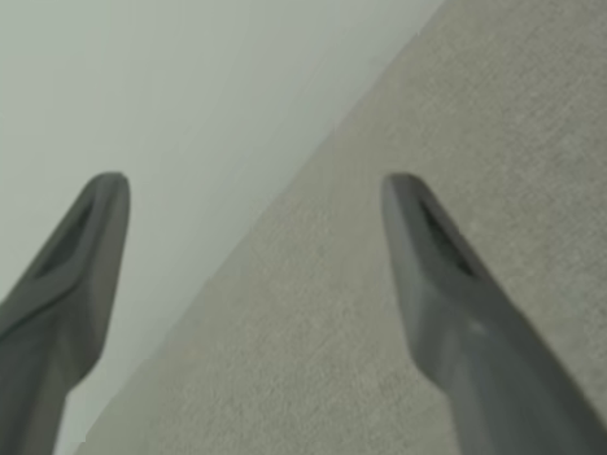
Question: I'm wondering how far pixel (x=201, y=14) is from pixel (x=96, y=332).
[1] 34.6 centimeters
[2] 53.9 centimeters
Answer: 2

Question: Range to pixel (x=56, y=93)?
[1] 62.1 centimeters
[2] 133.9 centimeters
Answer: 1

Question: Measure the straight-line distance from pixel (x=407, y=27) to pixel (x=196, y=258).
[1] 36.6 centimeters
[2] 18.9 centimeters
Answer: 1

